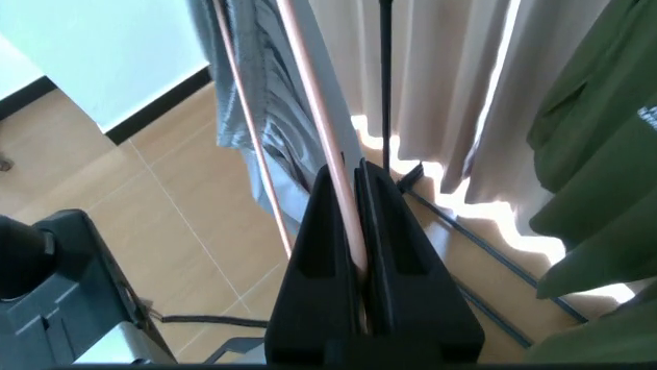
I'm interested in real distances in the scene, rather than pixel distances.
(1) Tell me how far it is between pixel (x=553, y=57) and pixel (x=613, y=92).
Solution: My estimate is 16.7 cm.
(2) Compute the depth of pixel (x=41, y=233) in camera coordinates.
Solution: It's about 42.3 cm away.
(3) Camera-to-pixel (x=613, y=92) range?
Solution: 45.3 cm from the camera.
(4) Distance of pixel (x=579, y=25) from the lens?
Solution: Around 53.0 cm.
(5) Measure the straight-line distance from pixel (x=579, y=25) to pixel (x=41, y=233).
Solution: My estimate is 83.0 cm.
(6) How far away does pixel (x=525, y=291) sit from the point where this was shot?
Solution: The camera is 95.2 cm from pixel (x=525, y=291).
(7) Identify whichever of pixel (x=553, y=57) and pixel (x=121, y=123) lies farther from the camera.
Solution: pixel (x=121, y=123)
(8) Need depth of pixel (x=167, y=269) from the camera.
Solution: It's roughly 127.7 cm from the lens.
